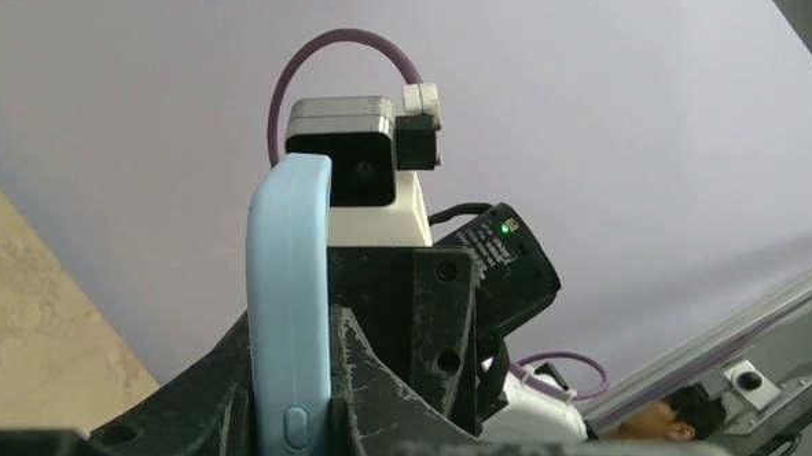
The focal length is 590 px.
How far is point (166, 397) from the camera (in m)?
0.088
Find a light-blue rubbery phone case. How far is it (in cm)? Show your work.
Location: (289, 202)
Edges: (250, 349), (329, 349)
Size in the image = 329 - 250 = 79 px
Actual size ≈ 1.2 cm
Depth = focal length · actual size / size in the image = 590 · 1.2 / 79 = 9.0 cm
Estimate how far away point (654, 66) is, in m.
0.715
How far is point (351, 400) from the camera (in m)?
0.088
